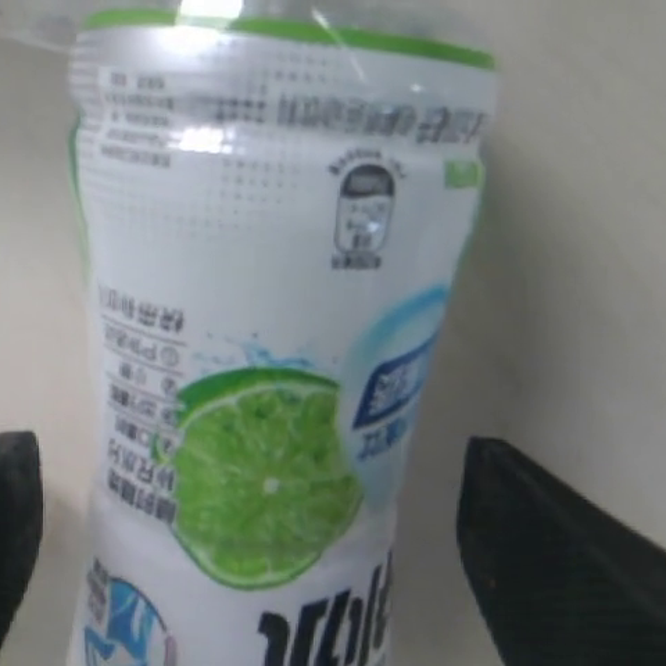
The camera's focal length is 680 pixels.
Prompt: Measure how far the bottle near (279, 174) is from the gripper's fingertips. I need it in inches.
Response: Approximately 2.3 in.

